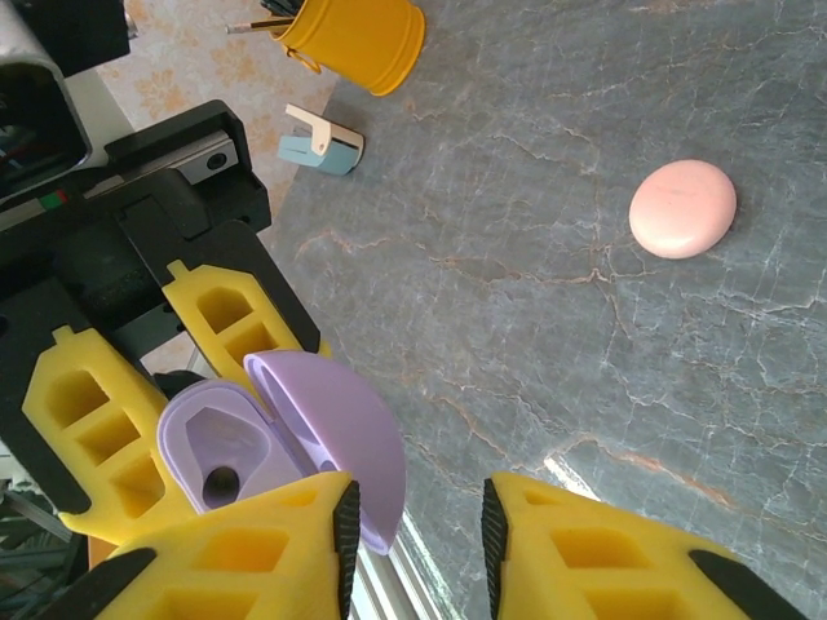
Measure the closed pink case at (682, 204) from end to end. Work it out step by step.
Physical size: about 4.8 cm
Edge pixels: (682, 160), (682, 257)
Size in the image = 257 - 160 = 97 px
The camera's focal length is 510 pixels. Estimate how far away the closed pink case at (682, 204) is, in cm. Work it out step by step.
Depth = focal length * physical size / size in the image = 510 * 4.8 / 97 = 25.2 cm
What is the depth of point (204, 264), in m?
0.120
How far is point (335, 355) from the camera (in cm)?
49.1
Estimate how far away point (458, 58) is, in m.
0.433
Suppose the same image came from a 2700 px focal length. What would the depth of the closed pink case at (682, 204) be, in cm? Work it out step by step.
Depth = focal length * physical size / size in the image = 2700 * 4.8 / 97 = 133.6 cm
